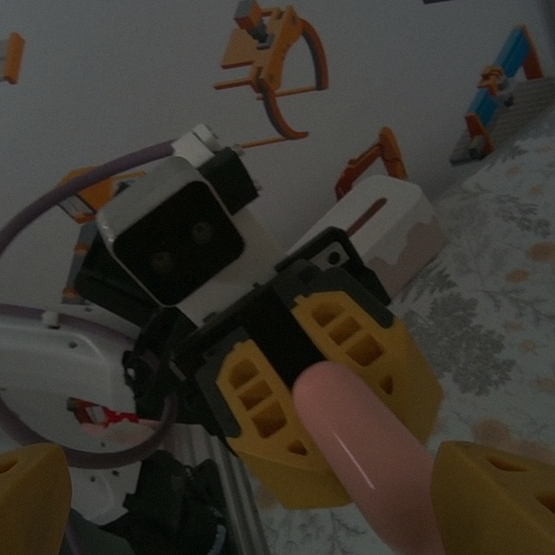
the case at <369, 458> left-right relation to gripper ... right
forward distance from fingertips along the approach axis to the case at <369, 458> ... 1.6 cm
